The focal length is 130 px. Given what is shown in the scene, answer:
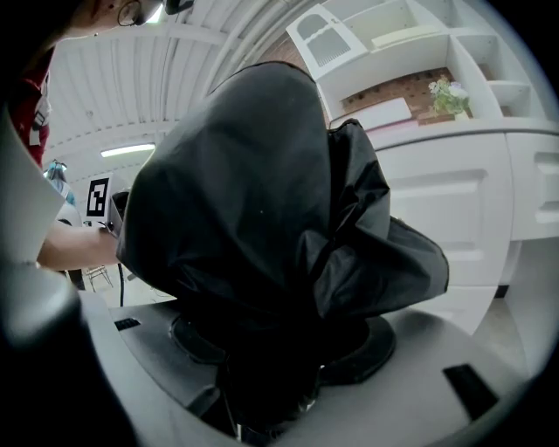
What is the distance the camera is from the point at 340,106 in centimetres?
66.3

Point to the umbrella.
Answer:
(270, 209)
